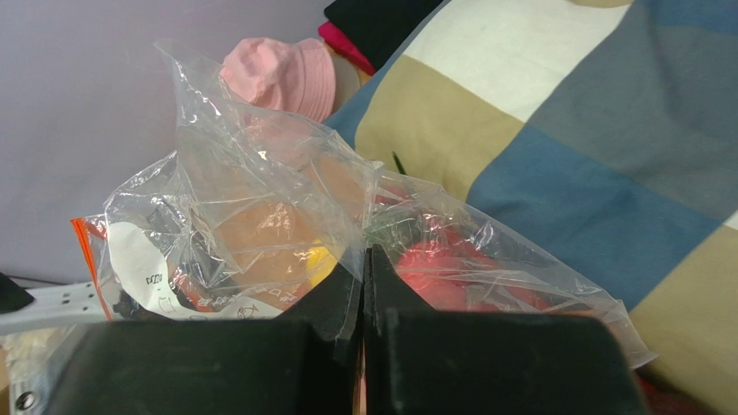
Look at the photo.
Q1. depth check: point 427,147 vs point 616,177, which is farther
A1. point 427,147

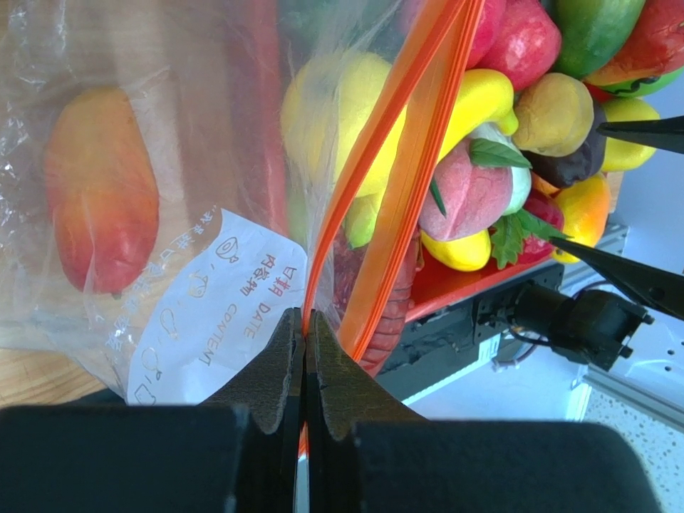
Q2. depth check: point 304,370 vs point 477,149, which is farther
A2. point 477,149

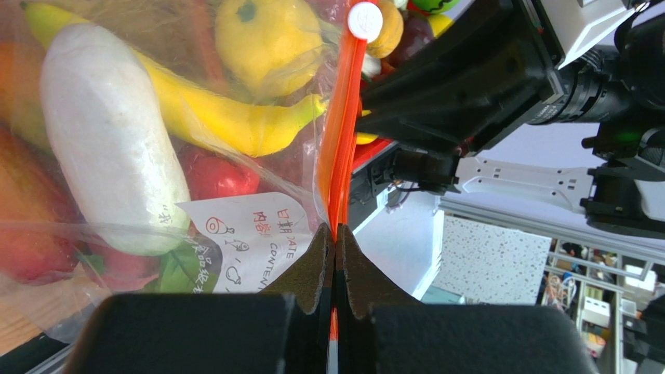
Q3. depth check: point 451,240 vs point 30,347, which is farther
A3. point 451,240

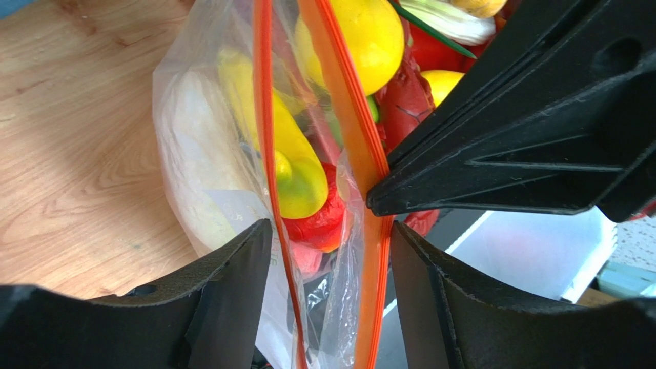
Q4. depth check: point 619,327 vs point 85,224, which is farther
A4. point 85,224

